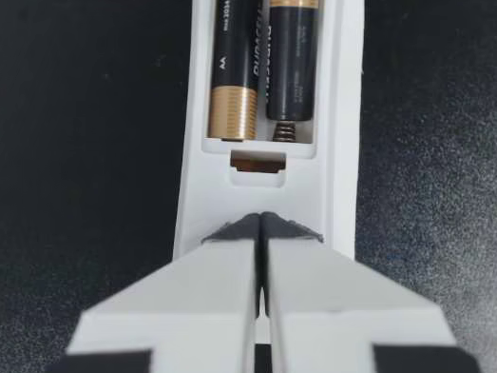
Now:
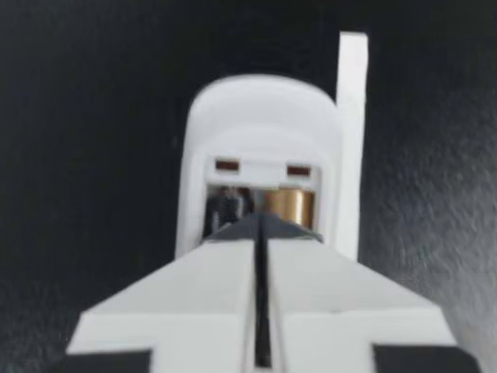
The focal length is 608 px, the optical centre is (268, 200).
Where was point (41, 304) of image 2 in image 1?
[63, 98]
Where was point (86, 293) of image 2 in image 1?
[106, 88]
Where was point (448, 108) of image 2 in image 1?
out of view
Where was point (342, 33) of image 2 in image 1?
out of view
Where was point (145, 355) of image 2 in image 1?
on the gripper
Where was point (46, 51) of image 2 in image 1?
out of view
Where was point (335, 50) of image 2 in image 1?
out of view
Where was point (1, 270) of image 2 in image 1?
[25, 67]
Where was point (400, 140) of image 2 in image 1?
out of view
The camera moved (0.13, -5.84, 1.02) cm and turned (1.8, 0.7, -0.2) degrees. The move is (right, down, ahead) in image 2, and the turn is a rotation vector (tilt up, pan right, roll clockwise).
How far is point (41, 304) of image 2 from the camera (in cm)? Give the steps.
Same point in image 1: (63, 98)
Lens distortion: small
With the camera's turn undone = (63, 98) rotated by (-1.8, -0.7, 0.2) degrees = (56, 116)
Shift in y = 116 − 304 = -188 px
Pixels from centre = 116 − 200 = -84 px
Depth = (focal length × move down − pixels from centre × move ahead) ÷ shift = (608 × (-5.84) − (-84) × 1.02) ÷ (-188) = (-3550.72 − (-85.68)) ÷ (-188) = -3465.04 ÷ (-188) = 18.4 cm
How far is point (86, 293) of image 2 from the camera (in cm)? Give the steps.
Same point in image 1: (106, 88)
Lens distortion: small
With the camera's turn undone = (106, 88) rotated by (-1.8, -0.7, 0.2) degrees = (99, 107)
Shift in y = 107 − 293 = -186 px
Pixels from centre = 107 − 200 = -93 px
Depth = (focal length × move down − pixels from centre × move ahead) ÷ shift = (608 × (-5.84) − (-93) × 1.02) ÷ (-186) = (-3550.72 − (-94.86)) ÷ (-186) = -3455.86 ÷ (-186) = 18.6 cm
